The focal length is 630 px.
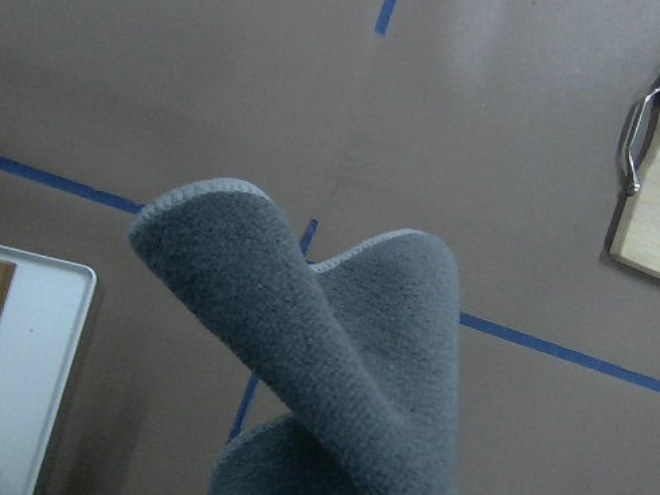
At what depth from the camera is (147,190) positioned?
0.499m

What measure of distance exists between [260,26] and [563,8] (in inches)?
10.56

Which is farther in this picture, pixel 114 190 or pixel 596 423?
pixel 596 423

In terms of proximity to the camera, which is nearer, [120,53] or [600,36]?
[120,53]

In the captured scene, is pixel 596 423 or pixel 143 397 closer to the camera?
pixel 143 397

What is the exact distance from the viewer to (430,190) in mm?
521

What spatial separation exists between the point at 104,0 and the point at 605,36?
1.402ft

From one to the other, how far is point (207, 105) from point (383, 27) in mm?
161

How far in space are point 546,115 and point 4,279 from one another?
432 mm

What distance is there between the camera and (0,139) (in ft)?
1.605

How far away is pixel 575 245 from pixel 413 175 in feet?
0.511

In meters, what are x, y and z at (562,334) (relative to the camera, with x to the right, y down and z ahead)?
(0.199, 0.075, 0.528)

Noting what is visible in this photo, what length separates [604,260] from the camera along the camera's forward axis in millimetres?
535

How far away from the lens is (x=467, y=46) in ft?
1.738

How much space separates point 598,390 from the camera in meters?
0.529

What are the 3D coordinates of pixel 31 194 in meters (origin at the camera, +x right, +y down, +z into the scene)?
(-0.227, -0.041, 0.490)

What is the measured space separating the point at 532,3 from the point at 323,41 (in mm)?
191

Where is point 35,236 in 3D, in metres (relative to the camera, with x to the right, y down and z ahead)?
(-0.223, -0.009, 0.489)

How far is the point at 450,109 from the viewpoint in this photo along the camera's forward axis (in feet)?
1.726

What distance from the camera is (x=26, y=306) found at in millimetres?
485

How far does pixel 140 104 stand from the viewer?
1.643 feet
